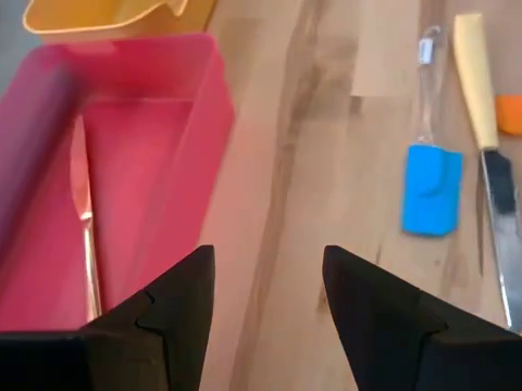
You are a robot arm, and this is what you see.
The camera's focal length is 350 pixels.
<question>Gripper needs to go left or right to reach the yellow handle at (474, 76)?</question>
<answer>right</answer>
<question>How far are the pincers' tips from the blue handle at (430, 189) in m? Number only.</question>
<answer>0.156</answer>
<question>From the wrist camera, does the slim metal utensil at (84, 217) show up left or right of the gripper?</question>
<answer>left</answer>
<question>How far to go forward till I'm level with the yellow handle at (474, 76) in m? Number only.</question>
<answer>0.157</answer>
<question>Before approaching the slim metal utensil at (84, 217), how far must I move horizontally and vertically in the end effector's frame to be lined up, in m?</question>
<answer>left by 0.136 and down by 0.057</answer>
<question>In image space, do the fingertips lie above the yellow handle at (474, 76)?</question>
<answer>no</answer>
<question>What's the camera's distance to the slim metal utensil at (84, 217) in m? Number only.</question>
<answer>0.287</answer>
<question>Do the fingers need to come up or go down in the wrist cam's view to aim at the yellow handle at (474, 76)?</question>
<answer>up</answer>
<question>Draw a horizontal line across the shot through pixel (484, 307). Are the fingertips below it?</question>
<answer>no</answer>
